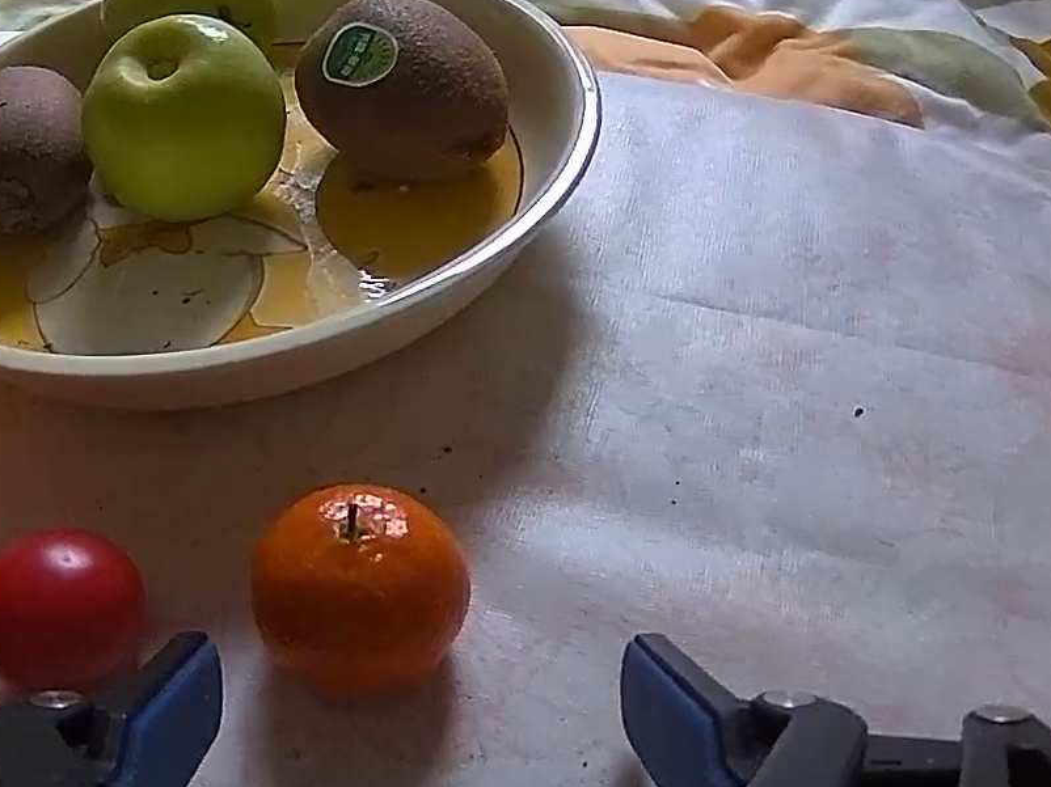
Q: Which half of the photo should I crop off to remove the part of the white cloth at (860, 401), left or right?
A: Right.
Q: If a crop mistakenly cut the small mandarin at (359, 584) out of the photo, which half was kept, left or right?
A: Right.
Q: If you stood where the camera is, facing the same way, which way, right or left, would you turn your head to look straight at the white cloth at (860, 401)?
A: Right.
